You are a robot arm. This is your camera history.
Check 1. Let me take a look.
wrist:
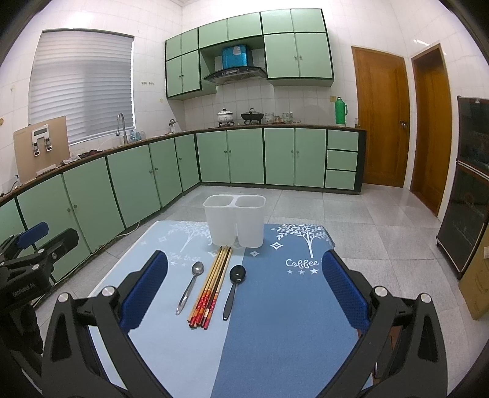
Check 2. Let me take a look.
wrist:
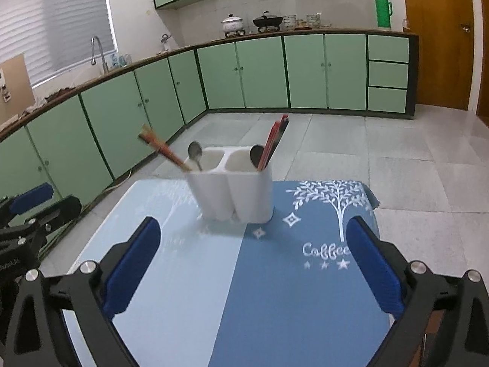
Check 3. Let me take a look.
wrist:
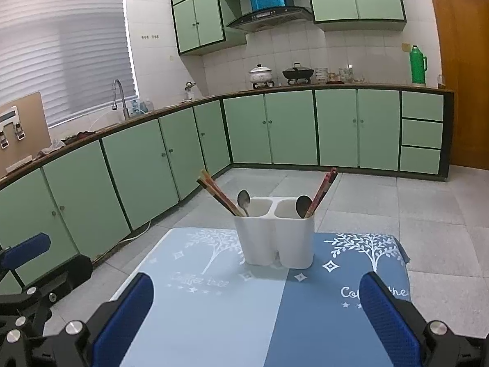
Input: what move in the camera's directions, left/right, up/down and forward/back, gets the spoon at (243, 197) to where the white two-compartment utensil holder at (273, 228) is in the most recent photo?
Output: Right 5.5 centimetres, down 5.7 centimetres and back 4.8 centimetres
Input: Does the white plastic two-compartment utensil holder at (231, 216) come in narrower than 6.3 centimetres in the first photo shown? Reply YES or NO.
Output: NO
